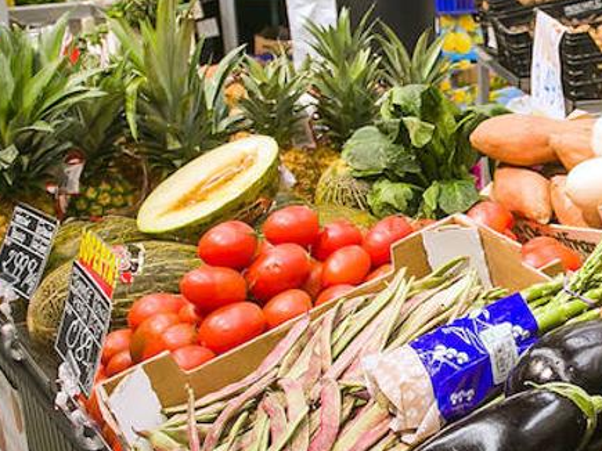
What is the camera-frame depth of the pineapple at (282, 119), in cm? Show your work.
Edges: (282, 52), (304, 198)
Real span across the line of sight ≈ 32.9 cm
Span in pixels = √((304 - 282)² + (198 - 52)²) = 148 px
Focal length ≈ 1300 px
Distance = focal length × real span / span in pixels = 1300 × 32.9 / 148 = 289.0 cm
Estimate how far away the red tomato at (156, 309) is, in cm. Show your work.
Edges: (126, 321), (185, 300)
Real span across the line of sight ≈ 10.3 cm
Span in pixels = √((185 - 126)² + (321 - 300)²) = 63 px
Distance = focal length × real span / span in pixels = 1300 × 10.3 / 63 = 212.5 cm
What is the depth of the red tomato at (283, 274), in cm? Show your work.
Edges: (247, 287), (313, 261)
Real span across the line of sight ≈ 11.7 cm
Span in pixels = √((313 - 247)² + (287 - 261)²) = 71 px
Distance = focal length × real span / span in pixels = 1300 × 11.7 / 71 = 214.2 cm
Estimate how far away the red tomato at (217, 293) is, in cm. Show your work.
Edges: (179, 290), (247, 290)
Real span across the line of sight ≈ 11.1 cm
Span in pixels = 247 - 179 = 68 px
Distance = focal length × real span / span in pixels = 1300 × 11.1 / 68 = 212.2 cm
